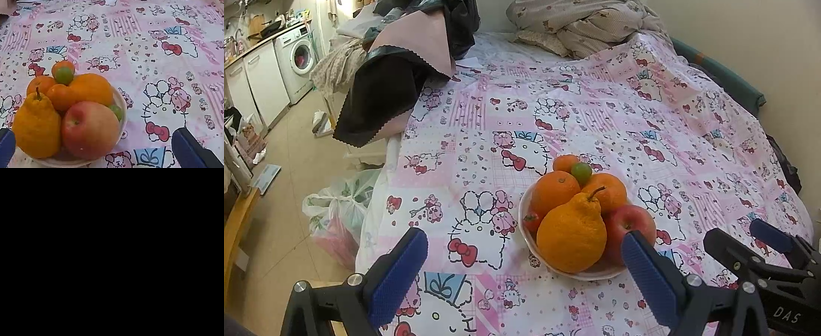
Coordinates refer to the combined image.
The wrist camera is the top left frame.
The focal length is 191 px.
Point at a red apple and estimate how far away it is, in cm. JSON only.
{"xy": [89, 129], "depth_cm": 22.8}
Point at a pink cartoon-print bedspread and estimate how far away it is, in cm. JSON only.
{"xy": [209, 55], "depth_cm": 39.0}
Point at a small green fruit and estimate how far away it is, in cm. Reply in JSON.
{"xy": [64, 74], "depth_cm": 33.1}
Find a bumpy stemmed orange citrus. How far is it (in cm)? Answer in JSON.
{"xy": [37, 126], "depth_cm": 23.8}
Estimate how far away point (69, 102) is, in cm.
27.7
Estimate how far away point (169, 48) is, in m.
0.428
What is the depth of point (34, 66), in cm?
45.7
